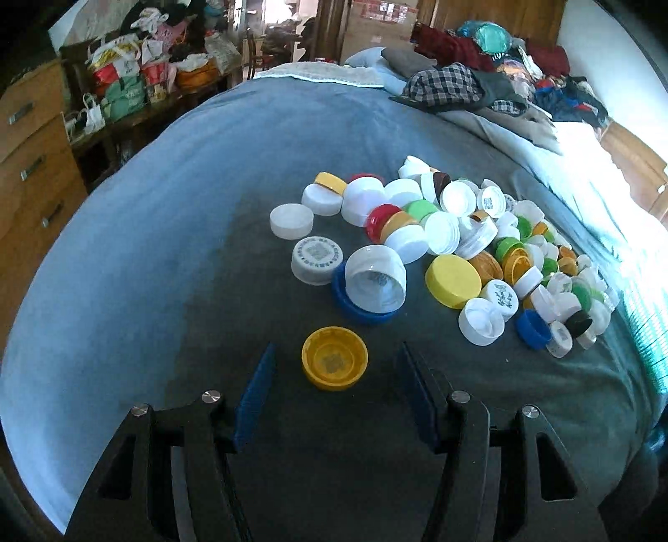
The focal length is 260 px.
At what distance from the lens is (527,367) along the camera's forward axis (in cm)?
12.6

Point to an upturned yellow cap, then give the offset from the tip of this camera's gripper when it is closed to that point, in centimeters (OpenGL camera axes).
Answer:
(335,363), offset (0.1, -0.3, 1.6)

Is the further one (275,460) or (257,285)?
(257,285)

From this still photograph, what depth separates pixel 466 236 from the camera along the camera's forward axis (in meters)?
0.167

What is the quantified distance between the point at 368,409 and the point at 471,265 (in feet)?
0.410

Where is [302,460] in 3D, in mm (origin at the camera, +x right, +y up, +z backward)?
(-13, -75, -88)

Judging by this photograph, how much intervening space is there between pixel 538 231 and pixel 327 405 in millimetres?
270

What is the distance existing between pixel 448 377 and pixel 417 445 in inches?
1.59

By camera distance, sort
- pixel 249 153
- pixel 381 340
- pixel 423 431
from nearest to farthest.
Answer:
pixel 423 431, pixel 381 340, pixel 249 153

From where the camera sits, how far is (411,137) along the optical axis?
1.174 feet

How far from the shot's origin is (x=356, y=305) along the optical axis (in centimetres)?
13.1

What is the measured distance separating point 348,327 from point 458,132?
0.596 meters

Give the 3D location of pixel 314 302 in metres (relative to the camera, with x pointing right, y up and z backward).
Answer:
(-0.011, -0.011, -0.139)

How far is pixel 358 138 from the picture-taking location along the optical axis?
30.2 centimetres

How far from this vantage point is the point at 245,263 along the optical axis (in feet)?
0.488

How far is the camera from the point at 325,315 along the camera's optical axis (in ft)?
0.443

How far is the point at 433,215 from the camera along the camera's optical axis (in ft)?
0.545

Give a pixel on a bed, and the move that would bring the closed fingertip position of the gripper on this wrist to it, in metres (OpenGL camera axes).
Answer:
(167, 233), offset (-0.120, 0.070, -0.024)

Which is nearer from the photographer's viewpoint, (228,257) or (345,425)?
(345,425)
